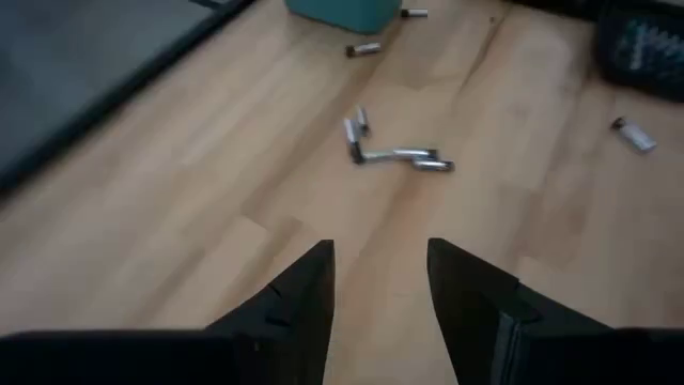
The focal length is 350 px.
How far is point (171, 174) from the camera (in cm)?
40.4
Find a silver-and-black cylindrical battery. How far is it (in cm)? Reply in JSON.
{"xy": [623, 126], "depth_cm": 40.7}
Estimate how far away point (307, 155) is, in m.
0.413
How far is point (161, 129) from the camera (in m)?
0.444
